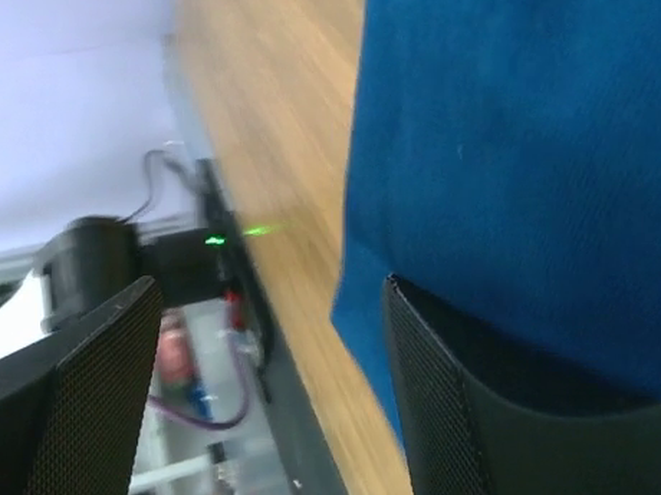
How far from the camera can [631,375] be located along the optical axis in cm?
9.4

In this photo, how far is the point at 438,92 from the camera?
0.122 metres

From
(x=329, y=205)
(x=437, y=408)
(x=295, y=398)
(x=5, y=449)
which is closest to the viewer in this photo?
(x=5, y=449)

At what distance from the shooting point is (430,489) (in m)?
0.100

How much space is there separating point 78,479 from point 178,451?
2.367 metres

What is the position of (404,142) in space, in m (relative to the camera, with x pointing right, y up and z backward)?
(0.018, 0.025, -0.136)

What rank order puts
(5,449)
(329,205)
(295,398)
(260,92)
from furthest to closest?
(295,398) → (260,92) → (329,205) → (5,449)

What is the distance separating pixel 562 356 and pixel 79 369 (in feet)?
0.274

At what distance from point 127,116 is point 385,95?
597 millimetres

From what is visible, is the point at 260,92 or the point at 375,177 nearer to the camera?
the point at 375,177

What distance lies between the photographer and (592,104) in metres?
0.090

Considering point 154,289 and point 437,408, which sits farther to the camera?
point 154,289

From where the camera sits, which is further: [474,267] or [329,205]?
[329,205]

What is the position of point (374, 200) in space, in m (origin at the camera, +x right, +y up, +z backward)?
(0.012, 0.013, -0.154)

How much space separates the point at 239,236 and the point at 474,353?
0.340m

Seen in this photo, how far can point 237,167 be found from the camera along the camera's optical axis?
0.373m

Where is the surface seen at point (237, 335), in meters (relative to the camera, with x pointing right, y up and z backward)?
(-0.079, -0.074, -0.479)

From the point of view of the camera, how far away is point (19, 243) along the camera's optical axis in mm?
736

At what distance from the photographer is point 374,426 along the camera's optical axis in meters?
0.243

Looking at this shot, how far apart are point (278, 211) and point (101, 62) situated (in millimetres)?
415

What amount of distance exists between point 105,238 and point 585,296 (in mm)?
387

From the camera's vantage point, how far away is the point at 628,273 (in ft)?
0.295

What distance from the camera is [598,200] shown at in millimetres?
92
